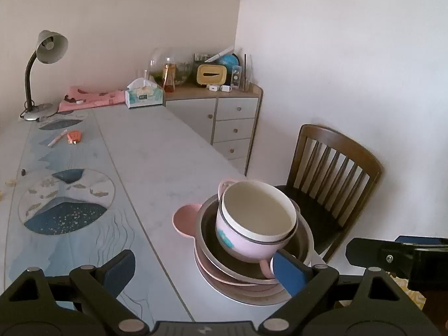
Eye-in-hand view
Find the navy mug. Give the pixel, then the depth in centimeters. I don't see any navy mug in this image.
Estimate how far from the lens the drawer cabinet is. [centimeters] It's 137.5 cm away.
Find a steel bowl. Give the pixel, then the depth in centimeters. <203, 228>, 36.6 cm
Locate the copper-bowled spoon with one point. There isn't a copper-bowled spoon in this view.
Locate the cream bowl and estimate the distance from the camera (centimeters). <259, 212>, 35.0 cm
